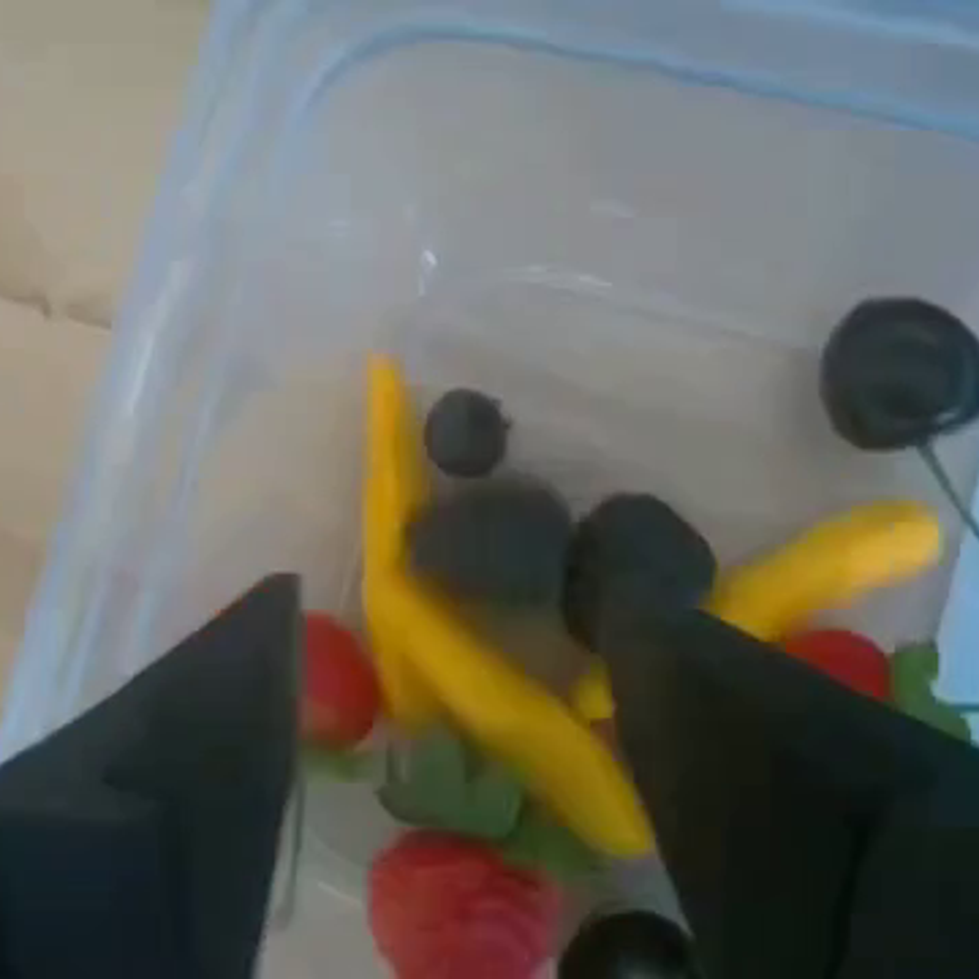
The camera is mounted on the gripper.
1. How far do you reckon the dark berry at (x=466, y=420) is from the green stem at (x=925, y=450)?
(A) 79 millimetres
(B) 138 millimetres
(A)
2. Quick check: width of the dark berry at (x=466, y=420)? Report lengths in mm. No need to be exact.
15 millimetres
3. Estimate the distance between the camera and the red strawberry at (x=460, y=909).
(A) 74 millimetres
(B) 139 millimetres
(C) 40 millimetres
(B)
